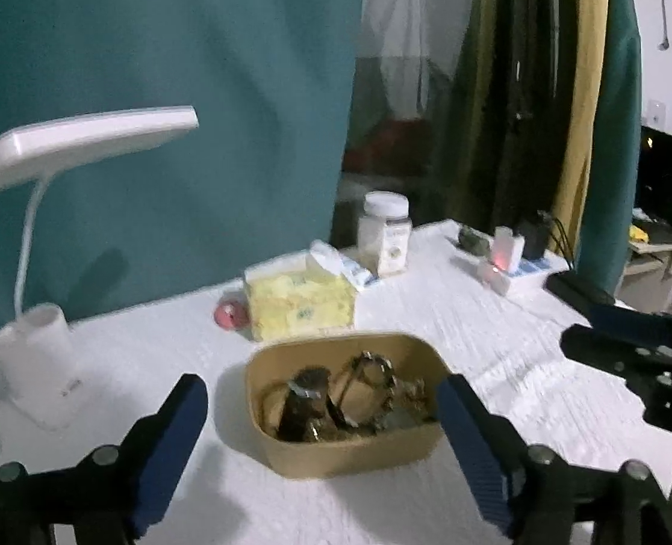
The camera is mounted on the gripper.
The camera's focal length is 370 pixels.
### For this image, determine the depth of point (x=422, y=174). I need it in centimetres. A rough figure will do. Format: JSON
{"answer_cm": 150}

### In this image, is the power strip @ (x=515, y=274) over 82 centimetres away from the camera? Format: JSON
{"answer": false}

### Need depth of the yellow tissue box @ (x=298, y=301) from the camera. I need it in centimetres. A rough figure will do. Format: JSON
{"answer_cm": 40}

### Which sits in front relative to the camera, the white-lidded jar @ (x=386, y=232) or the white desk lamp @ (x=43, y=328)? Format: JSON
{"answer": "white desk lamp"}

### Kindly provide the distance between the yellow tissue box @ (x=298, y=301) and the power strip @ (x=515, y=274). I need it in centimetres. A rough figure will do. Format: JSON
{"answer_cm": 34}

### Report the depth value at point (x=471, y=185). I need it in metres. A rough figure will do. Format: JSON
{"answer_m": 1.28}

